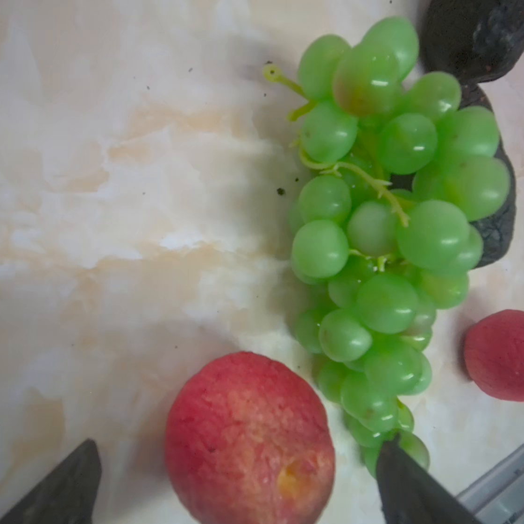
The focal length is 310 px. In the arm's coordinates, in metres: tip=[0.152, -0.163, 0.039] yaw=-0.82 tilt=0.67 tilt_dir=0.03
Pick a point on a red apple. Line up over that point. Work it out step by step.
Red apple: at (250, 451)
Spot straight below the gripper: (233, 461)
Error right in the picture: about 0.000 m
Error up in the picture: about 0.006 m
Picture right, in the arm's axes = (cos(yaw), sin(yaw)) = (cos(-0.82), sin(-0.82)) = (0.682, -0.731)
Picture up, in the arm's axes = (-sin(yaw), cos(yaw)) = (0.731, 0.682)
Move = error right * picture right + error up * picture up = 0.000 * (0.682, -0.731) + 0.006 * (0.731, 0.682) = (0.004, 0.004) m
Target = tip + move = (0.152, -0.163) + (0.004, 0.004) = (0.156, -0.159) m
Distance to move = sqrt(0.004^2 + 0.004^2) = 0.006 m
Lined up before the move (within 0.02 m)? 0.006 < 0.02, so yes
